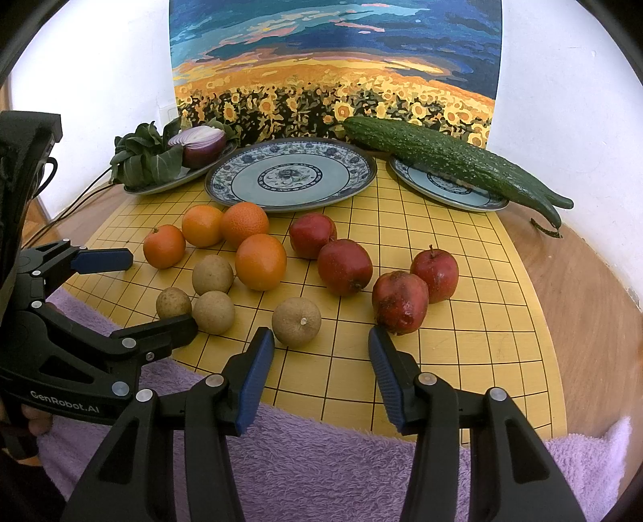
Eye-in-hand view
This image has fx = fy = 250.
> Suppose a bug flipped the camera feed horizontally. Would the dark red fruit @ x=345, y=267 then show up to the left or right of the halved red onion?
Left.
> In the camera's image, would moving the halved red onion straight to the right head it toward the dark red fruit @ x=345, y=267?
Yes.
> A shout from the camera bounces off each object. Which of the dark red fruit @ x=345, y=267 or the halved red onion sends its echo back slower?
The halved red onion.
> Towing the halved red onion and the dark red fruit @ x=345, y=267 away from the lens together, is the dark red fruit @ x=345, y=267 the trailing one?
Yes.
